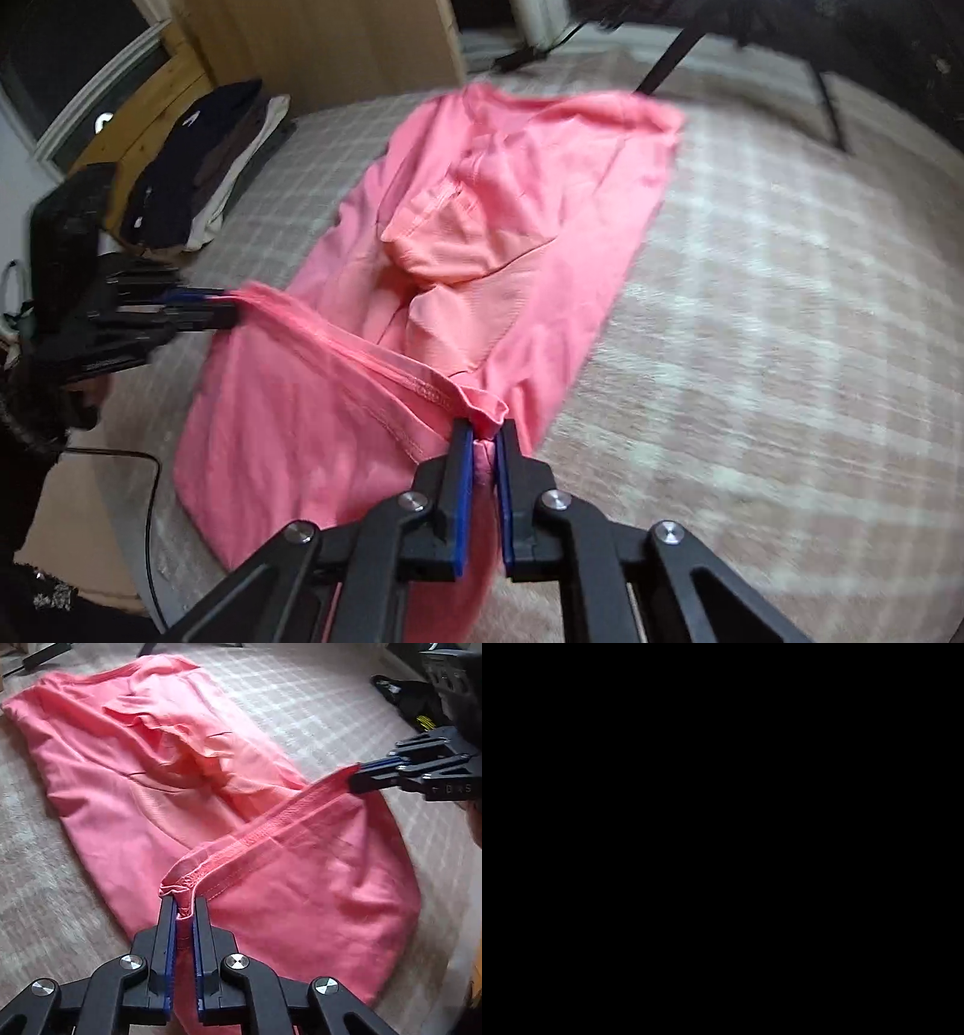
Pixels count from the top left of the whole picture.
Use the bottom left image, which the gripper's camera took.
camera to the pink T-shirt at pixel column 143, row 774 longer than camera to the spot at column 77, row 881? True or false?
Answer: true
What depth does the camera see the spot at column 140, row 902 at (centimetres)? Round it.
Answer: 16 cm or so.
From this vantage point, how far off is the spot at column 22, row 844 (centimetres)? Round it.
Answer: Maybe 16 cm.
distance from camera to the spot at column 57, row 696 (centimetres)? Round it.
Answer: Approximately 21 cm.
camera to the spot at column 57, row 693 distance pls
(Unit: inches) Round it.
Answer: Close to 8 in.
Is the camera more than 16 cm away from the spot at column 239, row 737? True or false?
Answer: true
